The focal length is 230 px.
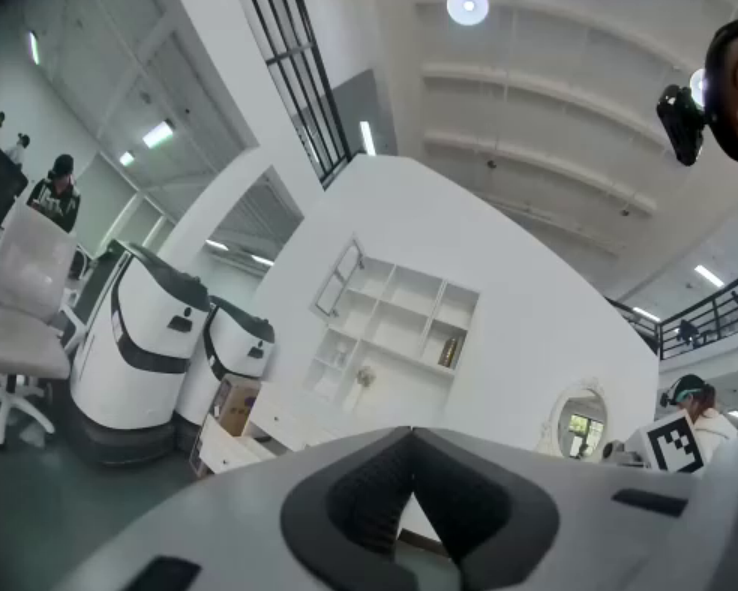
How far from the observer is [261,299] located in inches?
92.96

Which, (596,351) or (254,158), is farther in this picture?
(254,158)

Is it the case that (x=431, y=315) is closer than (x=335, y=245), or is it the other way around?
(x=431, y=315)

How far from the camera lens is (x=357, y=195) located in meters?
2.711

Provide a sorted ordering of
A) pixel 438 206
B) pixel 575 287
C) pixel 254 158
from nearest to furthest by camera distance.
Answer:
pixel 575 287 < pixel 254 158 < pixel 438 206

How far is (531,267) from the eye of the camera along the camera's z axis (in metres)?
1.746

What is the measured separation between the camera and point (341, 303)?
5.874 feet

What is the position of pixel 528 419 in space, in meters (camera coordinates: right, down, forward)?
(1.125, 0.890, 1.231)

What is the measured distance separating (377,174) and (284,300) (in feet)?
6.412

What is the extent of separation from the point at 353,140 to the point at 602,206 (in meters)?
5.665

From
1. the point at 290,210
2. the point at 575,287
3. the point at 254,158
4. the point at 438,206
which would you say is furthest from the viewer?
the point at 290,210

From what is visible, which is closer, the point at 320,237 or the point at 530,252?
the point at 530,252

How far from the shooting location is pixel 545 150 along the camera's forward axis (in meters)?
3.576

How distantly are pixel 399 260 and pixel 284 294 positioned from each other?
119.7 centimetres

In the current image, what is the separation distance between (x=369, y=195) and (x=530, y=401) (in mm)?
2674

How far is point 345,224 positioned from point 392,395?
6.060ft

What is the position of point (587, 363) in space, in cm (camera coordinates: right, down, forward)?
(172.4, 52.4, 125.3)

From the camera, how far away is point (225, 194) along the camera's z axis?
183.3 centimetres

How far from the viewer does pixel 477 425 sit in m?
1.323

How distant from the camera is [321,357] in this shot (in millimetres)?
1726

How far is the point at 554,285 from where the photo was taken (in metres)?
1.614

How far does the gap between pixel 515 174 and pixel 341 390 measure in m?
5.619

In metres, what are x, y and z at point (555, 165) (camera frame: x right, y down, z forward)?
(3.842, -2.949, 3.565)
